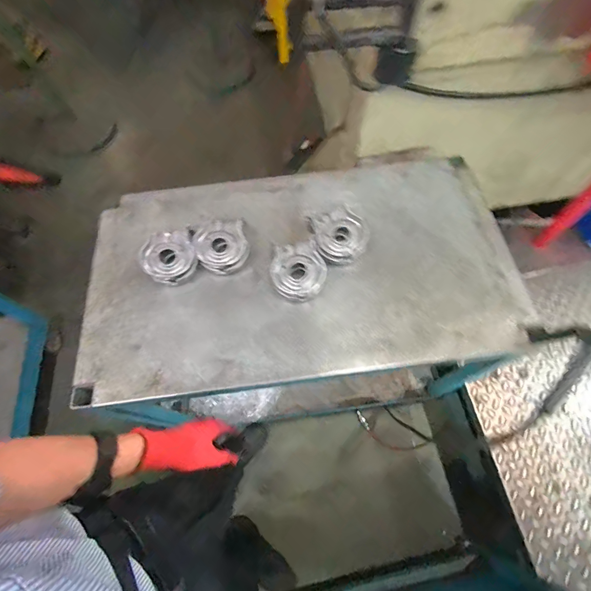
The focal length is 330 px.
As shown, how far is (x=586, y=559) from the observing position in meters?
0.815

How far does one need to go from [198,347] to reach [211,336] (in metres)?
0.033

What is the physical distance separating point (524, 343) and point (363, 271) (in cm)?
33.5

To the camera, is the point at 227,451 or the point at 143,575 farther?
the point at 227,451

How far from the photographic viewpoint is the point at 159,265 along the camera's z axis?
2.302ft

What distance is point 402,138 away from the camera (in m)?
0.902

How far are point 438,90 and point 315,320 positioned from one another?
23.21 inches

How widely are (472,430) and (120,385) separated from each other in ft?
3.934

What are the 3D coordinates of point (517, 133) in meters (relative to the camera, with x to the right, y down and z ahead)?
(0.614, -0.446, 0.901)

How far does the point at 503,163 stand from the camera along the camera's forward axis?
99.8 centimetres

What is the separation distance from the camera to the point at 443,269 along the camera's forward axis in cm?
68.6

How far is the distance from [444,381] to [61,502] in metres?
1.002

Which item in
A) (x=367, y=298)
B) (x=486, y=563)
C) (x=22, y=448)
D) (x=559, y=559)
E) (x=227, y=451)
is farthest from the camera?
(x=486, y=563)

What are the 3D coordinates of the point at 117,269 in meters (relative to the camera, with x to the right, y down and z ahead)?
(-0.391, -0.056, 0.726)

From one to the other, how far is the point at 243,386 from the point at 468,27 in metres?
0.768

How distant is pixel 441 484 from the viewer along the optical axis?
121.0cm

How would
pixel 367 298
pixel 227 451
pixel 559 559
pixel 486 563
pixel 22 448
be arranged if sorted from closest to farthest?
1. pixel 22 448
2. pixel 227 451
3. pixel 367 298
4. pixel 559 559
5. pixel 486 563

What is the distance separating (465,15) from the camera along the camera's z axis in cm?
57.2

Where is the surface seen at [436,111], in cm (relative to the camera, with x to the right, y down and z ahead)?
(35.6, -46.2, 82.5)

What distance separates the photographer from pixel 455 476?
3.900 feet

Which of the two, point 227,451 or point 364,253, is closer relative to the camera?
point 227,451

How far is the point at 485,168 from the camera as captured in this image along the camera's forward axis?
1015mm

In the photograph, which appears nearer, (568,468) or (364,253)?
(364,253)
